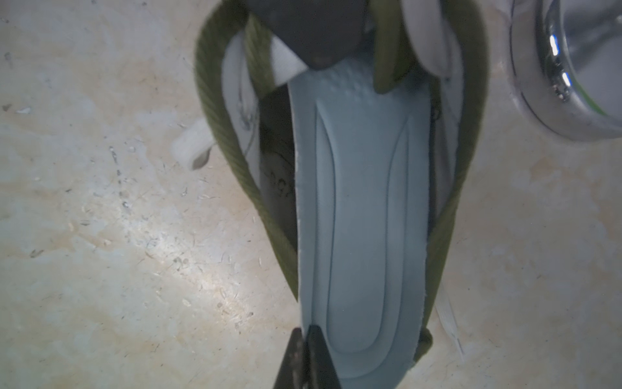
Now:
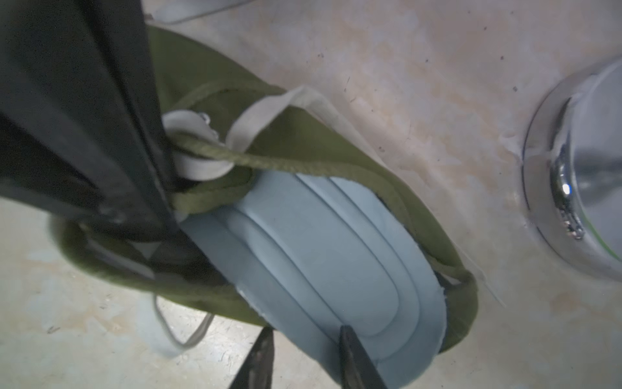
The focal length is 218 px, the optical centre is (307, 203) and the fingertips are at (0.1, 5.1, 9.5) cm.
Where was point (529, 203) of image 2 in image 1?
[515, 67]
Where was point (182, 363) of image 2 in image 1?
[181, 268]
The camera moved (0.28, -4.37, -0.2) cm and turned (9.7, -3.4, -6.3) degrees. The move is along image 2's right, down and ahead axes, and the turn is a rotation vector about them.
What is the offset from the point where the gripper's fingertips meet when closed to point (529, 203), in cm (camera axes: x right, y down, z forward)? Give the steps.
Same point in image 1: (515, 67)
Lens distortion: small, but non-square pixels can throw off triangulation
Depth by eye ≈ 15.4 cm
Right of the camera = (x − centre x) × depth ÷ focal length = (529 − 307) × 15.4 ÷ 218 = 15.7 cm
Down from the camera = (y − centre y) × depth ÷ focal length = (203 − 203) × 15.4 ÷ 218 = 0.0 cm
From the fingertips = (right, down, depth) − fingertips = (15.7, 0.0, 15.4) − (0.1, 5.1, 9.5) = (15.6, -5.1, 5.9) cm
If I closed now, would that point be between the fingertips? no
